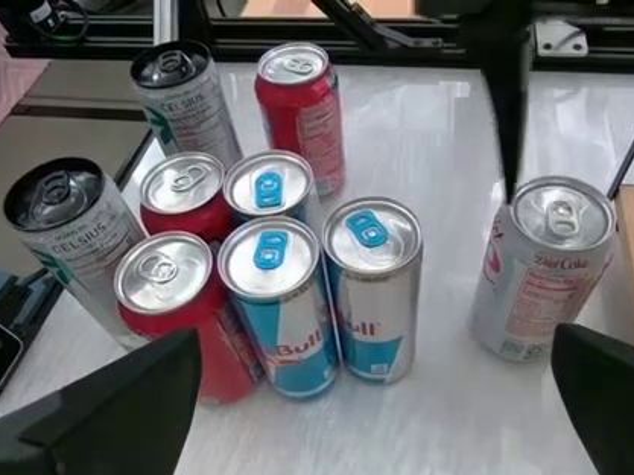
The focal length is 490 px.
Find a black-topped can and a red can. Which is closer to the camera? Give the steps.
Black-topped can: at (174, 70), depth ≈ 31.9 cm
Red can: at (295, 86), depth ≈ 35.4 cm
Comparison: 31.9 < 35.4
Closer: black-topped can
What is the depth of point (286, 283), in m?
0.24
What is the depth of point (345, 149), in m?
0.49
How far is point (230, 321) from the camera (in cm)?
27.7
